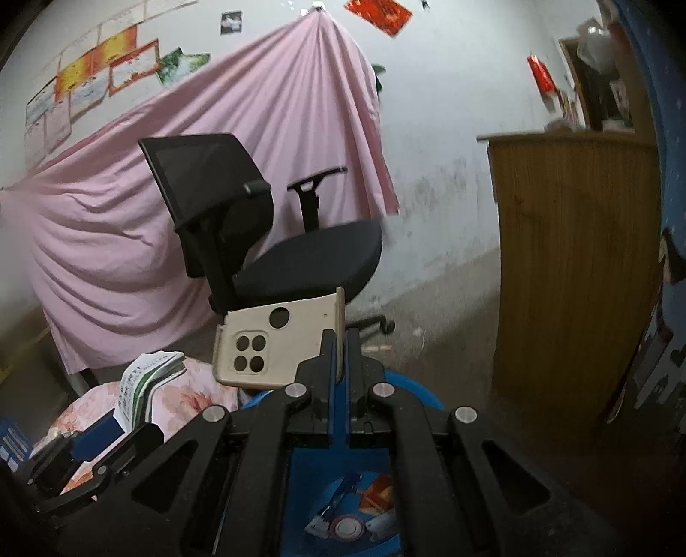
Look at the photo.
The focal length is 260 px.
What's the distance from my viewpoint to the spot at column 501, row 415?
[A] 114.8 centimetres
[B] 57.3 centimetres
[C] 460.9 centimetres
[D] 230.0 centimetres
[B]
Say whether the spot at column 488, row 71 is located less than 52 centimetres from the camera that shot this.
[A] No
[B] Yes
[A]
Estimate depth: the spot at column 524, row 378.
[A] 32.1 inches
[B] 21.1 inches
[B]
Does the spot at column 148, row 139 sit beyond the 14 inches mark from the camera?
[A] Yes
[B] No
[A]
